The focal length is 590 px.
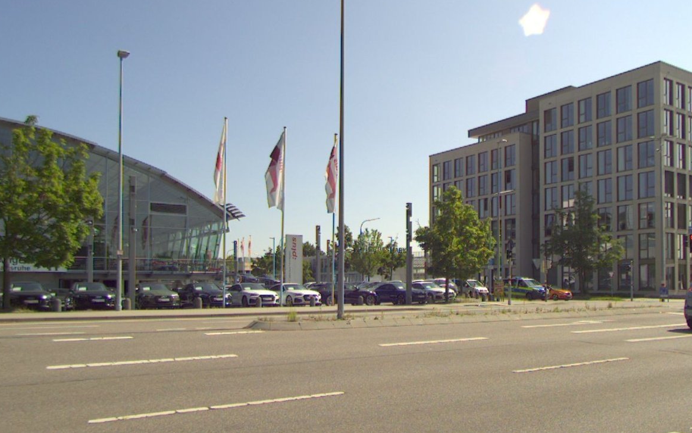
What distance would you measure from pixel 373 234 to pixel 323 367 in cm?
5205

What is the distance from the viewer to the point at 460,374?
324 inches

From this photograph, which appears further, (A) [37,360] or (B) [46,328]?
(B) [46,328]

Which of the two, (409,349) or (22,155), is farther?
(22,155)

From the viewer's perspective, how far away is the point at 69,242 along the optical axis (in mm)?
23184

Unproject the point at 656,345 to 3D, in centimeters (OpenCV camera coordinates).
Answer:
(630, 252, 1182)

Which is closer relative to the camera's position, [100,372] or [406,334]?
[100,372]

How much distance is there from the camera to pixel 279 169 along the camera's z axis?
2994 centimetres

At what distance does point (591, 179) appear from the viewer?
76.4 m

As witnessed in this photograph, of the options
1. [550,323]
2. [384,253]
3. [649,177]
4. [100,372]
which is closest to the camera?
[100,372]

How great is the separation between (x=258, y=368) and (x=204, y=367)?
2.59 ft

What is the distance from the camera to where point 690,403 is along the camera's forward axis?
6.69 meters

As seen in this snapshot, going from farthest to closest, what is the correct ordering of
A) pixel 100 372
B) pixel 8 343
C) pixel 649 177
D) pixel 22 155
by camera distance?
pixel 649 177 → pixel 22 155 → pixel 8 343 → pixel 100 372

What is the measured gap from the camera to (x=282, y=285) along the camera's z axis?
33066 mm

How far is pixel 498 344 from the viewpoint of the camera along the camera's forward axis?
11508mm

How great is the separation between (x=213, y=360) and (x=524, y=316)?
40.7ft

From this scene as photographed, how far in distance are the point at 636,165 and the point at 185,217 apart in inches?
2139

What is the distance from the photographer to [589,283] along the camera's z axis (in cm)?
7538

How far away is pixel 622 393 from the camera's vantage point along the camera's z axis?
7.11m

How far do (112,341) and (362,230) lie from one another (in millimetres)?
50015

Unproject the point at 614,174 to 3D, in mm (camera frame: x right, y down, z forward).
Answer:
(33494, -4894, 74383)

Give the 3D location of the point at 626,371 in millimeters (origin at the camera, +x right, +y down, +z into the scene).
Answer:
(4188, 2217, 8636)

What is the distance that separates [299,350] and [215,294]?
19.6 m
